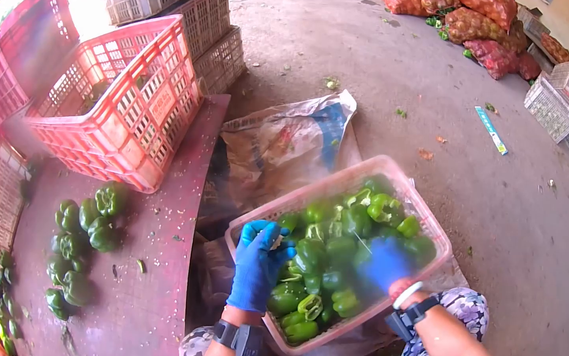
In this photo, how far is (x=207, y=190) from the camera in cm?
86.7

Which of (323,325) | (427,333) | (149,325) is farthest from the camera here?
(323,325)

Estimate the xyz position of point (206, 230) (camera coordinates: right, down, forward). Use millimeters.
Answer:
(-263, 170, 773)

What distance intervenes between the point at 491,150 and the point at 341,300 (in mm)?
1267

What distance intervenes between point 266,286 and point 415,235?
1.619 ft

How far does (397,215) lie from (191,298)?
0.70m

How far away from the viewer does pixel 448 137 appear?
1.05 metres

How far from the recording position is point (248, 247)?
14.51 inches

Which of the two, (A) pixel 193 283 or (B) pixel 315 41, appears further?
(B) pixel 315 41

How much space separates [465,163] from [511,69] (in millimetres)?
1731

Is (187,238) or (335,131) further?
(335,131)

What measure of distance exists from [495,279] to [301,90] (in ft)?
4.29

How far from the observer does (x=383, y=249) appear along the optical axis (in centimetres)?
49.2

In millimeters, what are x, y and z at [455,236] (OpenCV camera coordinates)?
(695, 240, 806)

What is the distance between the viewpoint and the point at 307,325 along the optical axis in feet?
1.61

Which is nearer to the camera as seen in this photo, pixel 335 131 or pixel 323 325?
pixel 323 325

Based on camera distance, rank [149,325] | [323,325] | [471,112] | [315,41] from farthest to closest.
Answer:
[315,41] → [471,112] → [323,325] → [149,325]

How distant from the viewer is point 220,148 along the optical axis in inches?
37.32

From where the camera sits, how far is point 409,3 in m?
1.71

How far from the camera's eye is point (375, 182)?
71.8 cm

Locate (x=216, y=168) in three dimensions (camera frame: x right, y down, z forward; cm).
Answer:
(-26.9, -3.9, 93.1)

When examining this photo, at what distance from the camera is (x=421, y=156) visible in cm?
99.6

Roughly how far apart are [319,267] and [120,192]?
0.54 meters
